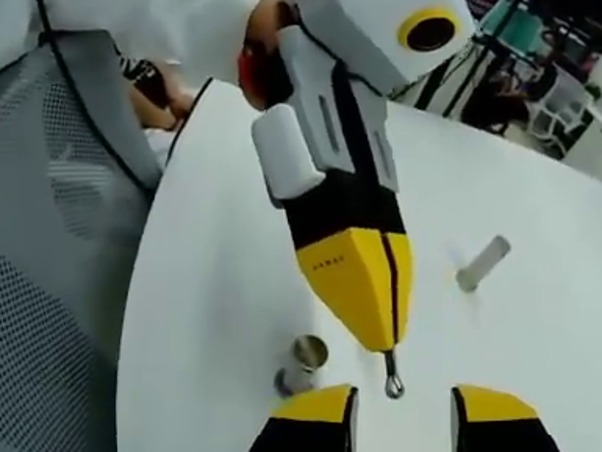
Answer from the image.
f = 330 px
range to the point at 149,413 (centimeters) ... 17.4
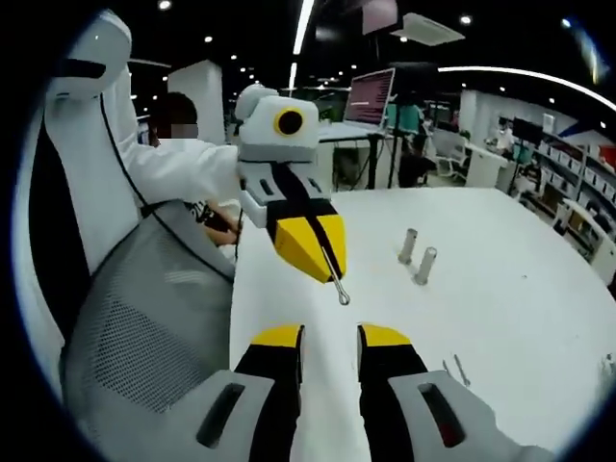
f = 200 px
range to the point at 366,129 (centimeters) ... 65.9
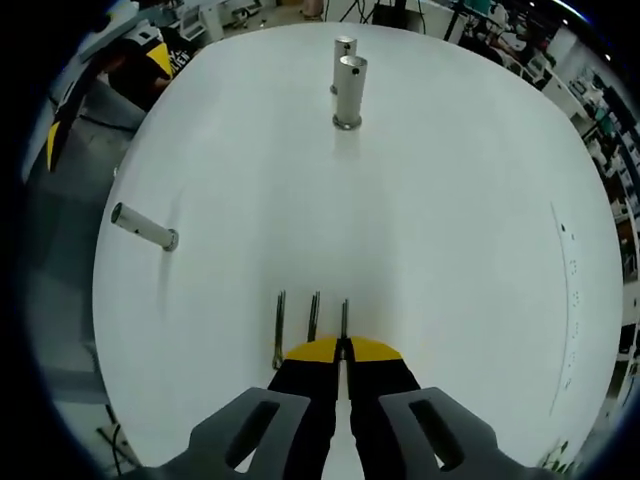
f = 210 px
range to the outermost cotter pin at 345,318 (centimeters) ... 12.6
